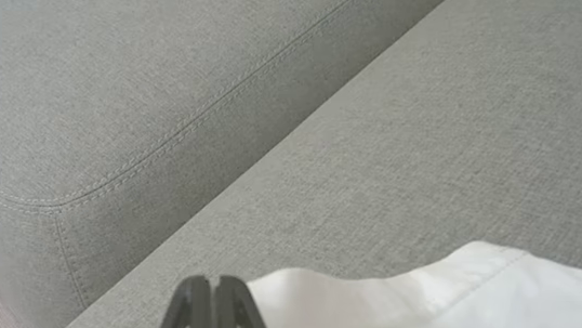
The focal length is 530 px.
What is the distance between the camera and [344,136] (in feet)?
0.974

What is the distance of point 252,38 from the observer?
1.432ft

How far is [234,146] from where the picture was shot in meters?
0.404

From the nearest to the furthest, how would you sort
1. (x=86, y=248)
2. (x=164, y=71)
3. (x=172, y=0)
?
(x=86, y=248) → (x=164, y=71) → (x=172, y=0)

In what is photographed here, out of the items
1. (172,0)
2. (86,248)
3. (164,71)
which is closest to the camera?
(86,248)

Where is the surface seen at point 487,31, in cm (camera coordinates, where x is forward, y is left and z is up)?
(34.1, -11.2, 7.5)

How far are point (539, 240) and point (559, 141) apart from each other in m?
0.060

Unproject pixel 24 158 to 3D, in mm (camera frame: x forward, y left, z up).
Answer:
(369, 195, 6)

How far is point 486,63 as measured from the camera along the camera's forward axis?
310 millimetres

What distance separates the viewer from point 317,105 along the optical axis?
0.453 metres

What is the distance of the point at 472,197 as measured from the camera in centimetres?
23.1

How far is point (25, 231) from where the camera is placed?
35.2 cm

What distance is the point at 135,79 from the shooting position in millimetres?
403

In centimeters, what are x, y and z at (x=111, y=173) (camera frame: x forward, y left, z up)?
(35.6, 12.3, -0.6)

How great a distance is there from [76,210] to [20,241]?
0.056m

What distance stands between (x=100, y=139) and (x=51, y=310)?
0.133 metres

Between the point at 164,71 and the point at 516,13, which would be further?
the point at 164,71

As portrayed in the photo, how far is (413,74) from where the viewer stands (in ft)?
1.071

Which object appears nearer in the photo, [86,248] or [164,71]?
[86,248]

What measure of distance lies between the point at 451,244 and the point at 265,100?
0.783 ft

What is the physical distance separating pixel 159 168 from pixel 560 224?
0.820 ft

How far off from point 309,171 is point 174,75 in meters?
0.176
